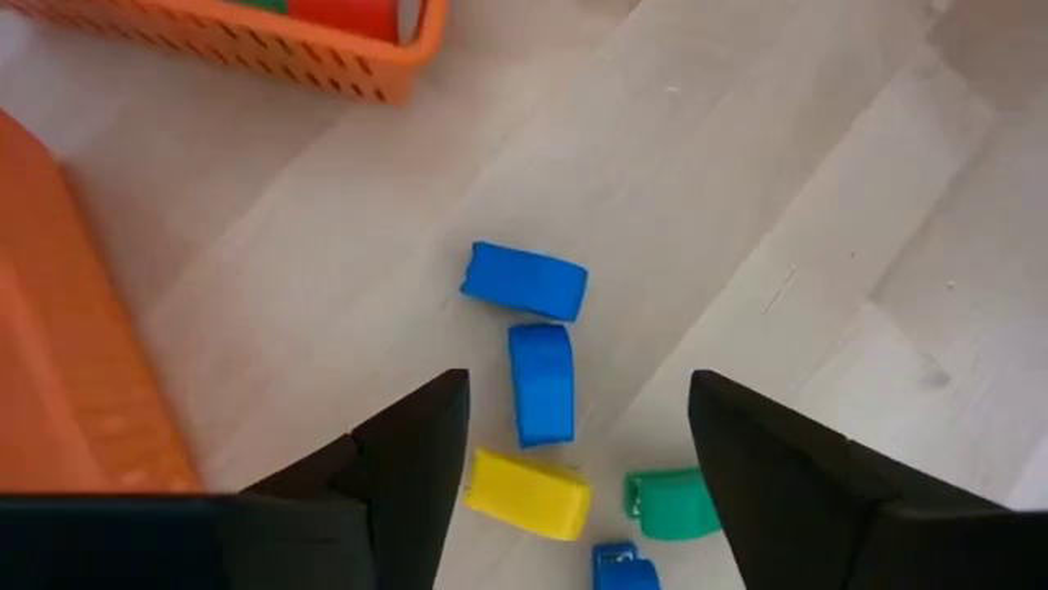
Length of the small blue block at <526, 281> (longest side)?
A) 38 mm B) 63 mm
A) 38 mm
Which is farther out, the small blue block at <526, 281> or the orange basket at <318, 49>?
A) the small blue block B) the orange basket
A) the small blue block
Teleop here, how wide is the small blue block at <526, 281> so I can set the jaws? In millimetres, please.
18 mm.
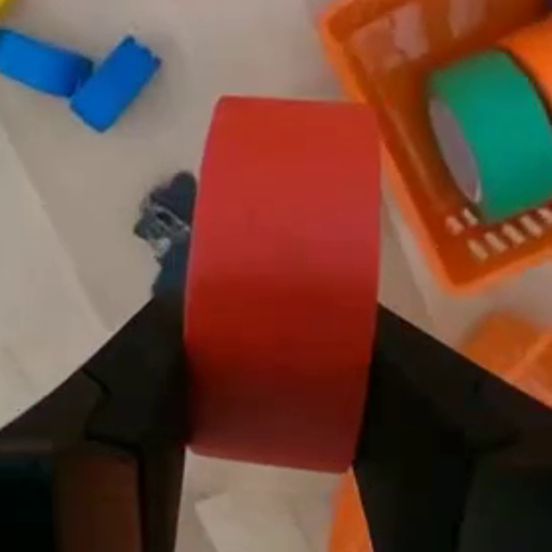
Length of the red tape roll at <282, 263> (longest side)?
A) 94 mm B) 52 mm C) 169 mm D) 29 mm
B) 52 mm
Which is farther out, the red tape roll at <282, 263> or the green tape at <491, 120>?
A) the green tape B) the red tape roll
A) the green tape
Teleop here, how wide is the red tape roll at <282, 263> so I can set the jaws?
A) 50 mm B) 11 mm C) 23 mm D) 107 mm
C) 23 mm
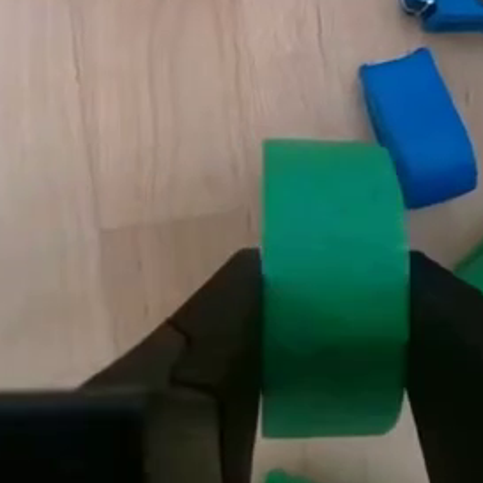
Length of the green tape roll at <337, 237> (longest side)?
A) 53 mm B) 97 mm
A) 53 mm
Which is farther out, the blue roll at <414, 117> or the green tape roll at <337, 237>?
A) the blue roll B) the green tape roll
A) the blue roll
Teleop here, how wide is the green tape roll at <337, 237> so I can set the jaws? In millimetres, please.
23 mm.
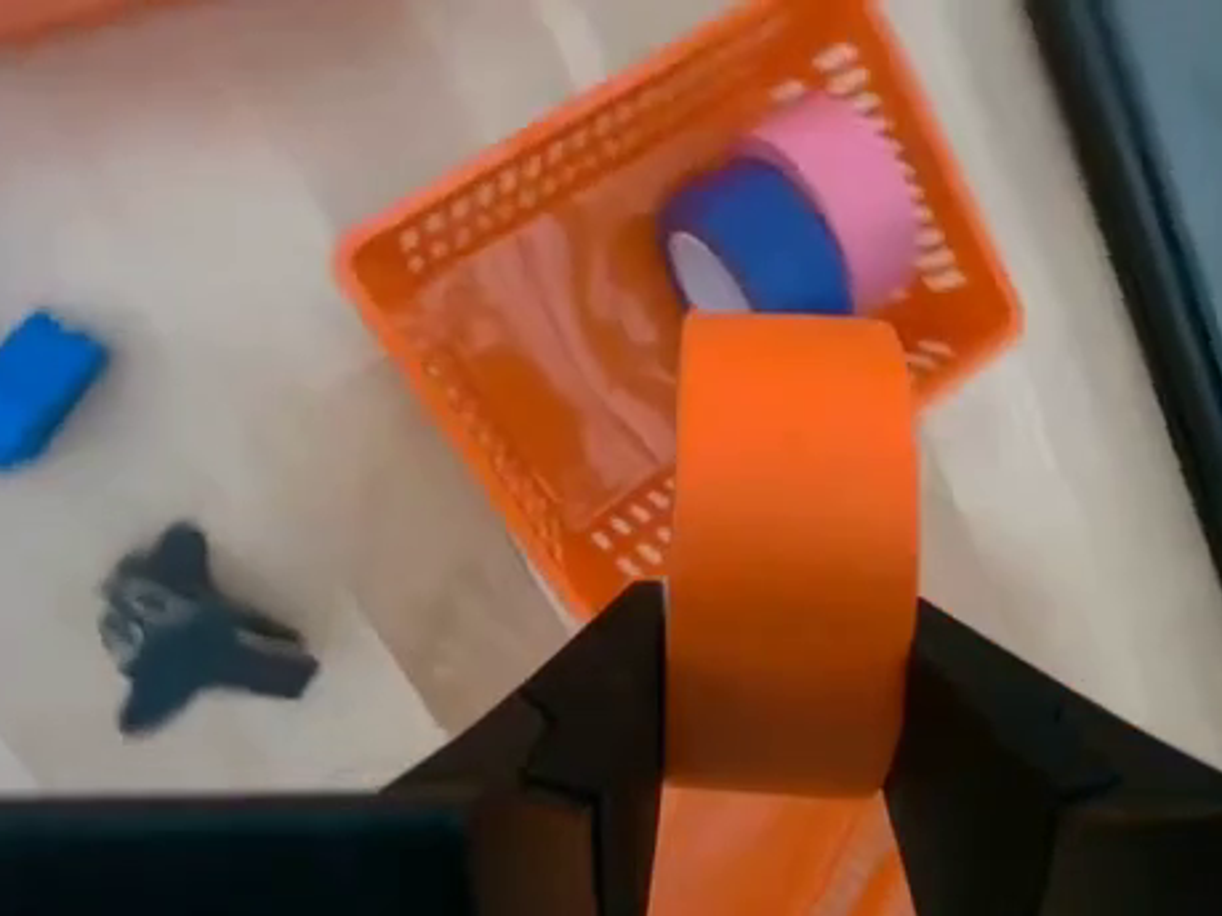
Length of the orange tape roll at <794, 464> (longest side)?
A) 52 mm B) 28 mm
A) 52 mm
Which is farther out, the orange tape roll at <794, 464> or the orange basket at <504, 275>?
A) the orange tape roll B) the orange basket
B) the orange basket
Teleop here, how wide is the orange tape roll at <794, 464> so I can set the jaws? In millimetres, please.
24 mm.
